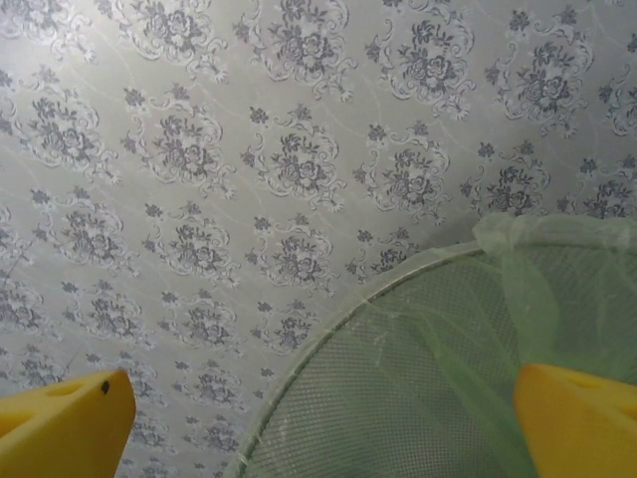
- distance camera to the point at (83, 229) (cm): 31.7
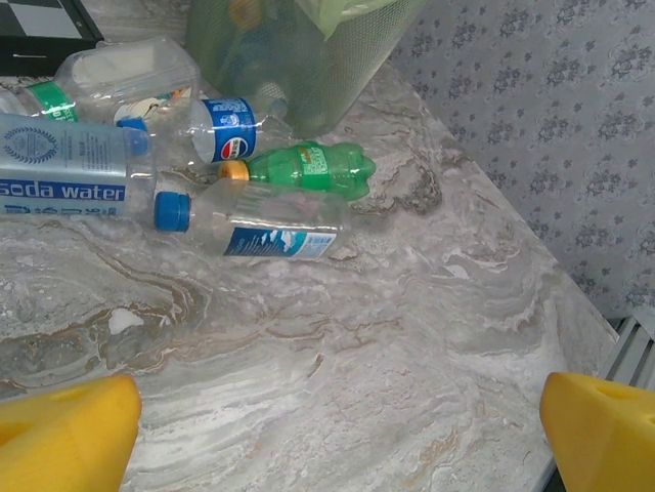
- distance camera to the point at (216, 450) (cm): 26.2
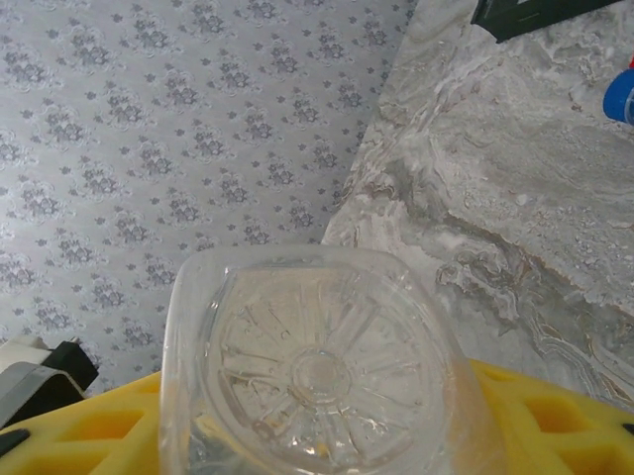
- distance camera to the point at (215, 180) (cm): 63.8
